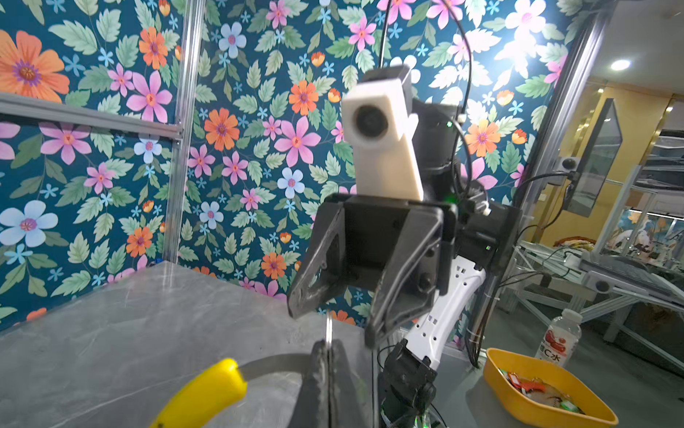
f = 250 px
Can you tell if the spot at pixel (415, 313) is closer to the camera than the spot at pixel (550, 103)?
Answer: yep
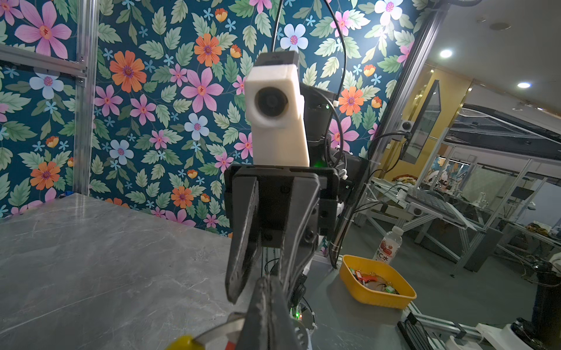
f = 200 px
Can you tell if the spot at pixel (42, 56) is closer to the camera than the spot at pixel (112, 49)?
Answer: yep
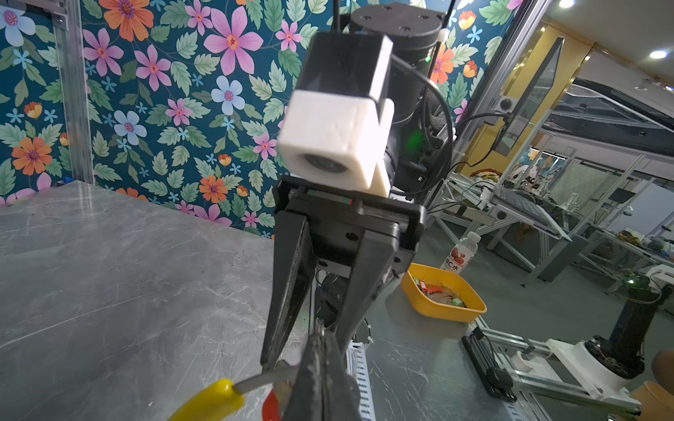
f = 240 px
Can you tell if the spot at pixel (220, 205) is closer to the camera than the spot at pixel (136, 209)?
Answer: nope
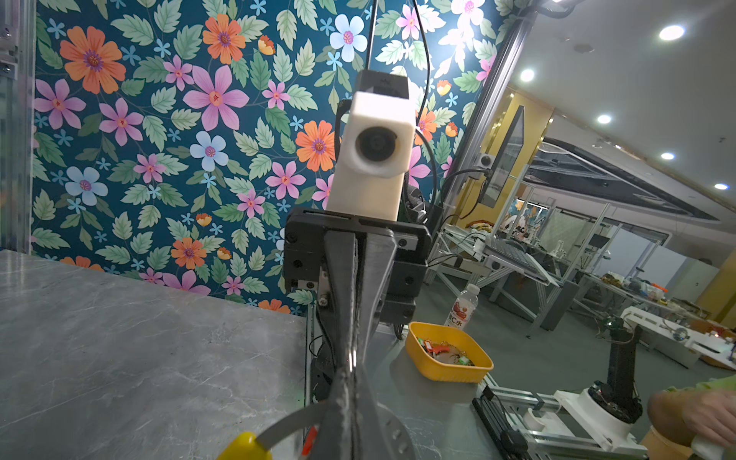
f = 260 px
Can you tell if the spot at pixel (409, 341) is closer to the camera than the spot at pixel (329, 217)?
Answer: nope
